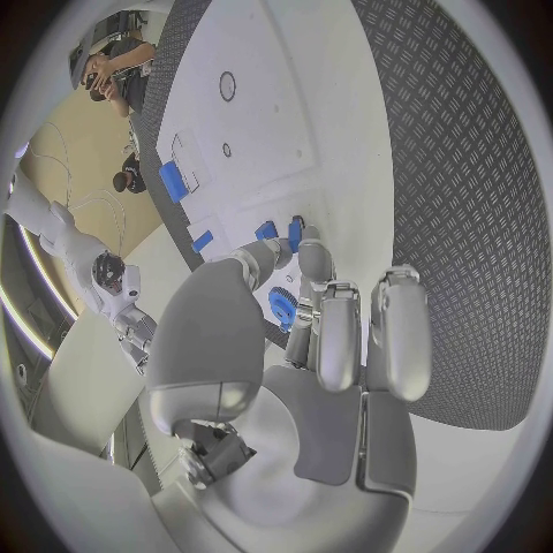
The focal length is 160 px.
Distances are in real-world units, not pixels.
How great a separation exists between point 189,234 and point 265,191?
351 millimetres

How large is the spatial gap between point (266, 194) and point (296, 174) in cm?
3.8

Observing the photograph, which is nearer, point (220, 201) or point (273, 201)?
point (273, 201)

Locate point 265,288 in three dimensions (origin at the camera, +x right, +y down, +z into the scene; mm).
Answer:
(-23, 13, 256)

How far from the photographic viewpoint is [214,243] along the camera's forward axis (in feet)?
0.870

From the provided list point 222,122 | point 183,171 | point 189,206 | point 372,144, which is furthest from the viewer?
point 189,206

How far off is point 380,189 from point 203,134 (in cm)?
18.9

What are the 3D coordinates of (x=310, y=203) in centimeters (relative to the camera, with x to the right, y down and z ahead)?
(2.5, -4.9, 12.0)

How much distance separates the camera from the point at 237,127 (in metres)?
0.114

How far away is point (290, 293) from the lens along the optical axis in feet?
0.709

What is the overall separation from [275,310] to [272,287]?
0.029m

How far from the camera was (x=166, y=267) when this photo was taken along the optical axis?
1.380 meters

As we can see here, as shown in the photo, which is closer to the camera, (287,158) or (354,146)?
(354,146)

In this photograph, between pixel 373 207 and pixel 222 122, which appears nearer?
pixel 373 207

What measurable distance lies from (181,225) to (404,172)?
1.653 ft

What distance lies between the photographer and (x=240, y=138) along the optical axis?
0.119 metres

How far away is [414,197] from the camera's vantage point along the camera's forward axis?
77 mm

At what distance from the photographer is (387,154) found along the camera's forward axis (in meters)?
0.071

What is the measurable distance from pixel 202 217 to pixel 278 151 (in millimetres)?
210

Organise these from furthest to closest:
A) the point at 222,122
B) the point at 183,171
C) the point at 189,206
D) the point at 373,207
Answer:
the point at 189,206 → the point at 183,171 → the point at 222,122 → the point at 373,207

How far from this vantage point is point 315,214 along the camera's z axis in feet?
0.403

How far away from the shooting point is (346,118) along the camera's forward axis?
0.236 ft

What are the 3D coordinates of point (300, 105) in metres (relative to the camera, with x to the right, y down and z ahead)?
(0.014, -0.092, 0.080)
